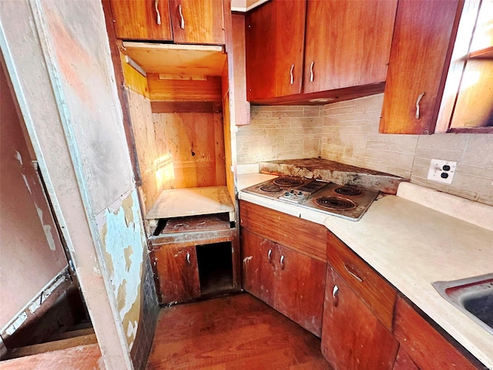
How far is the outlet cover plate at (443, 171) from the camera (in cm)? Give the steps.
Edge pixels: (428, 167), (454, 173)
True span ≈ 13.7 cm
Apparent span = √((454 − 428)² + (173 − 167)²) = 27 px
Focal length ≈ 200 px
Distance = focal length × true span ÷ apparent span = 200 × 13.7 ÷ 27 = 101.5 cm
